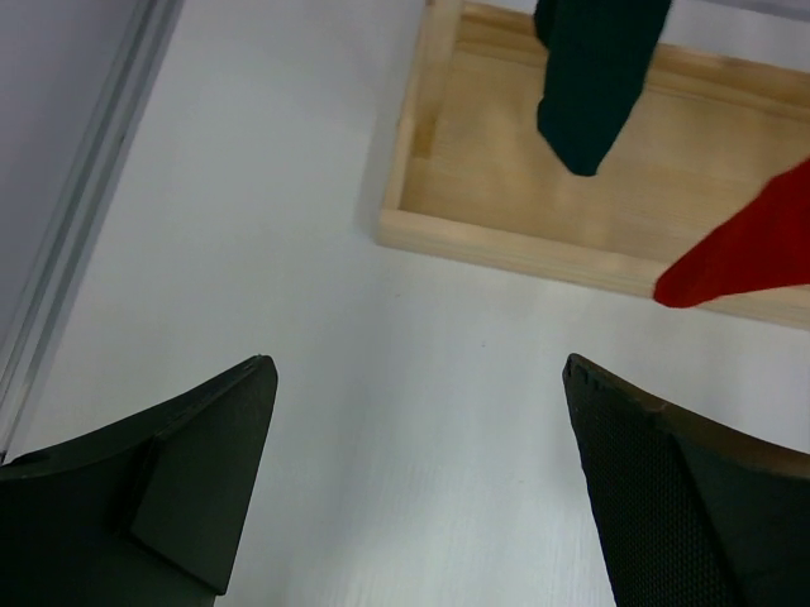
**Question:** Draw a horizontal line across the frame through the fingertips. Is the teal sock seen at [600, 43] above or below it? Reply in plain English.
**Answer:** In the frame, the teal sock seen at [600, 43] is above the fingertips.

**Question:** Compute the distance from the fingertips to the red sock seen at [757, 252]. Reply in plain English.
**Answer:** It measures 196 mm.

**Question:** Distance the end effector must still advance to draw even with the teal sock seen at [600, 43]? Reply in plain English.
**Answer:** 209 mm along the approach axis.

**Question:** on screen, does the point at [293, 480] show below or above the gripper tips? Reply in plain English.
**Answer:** In the camera image, the point at [293, 480] is below the gripper tips.

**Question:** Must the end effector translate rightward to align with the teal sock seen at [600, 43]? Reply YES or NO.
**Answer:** YES

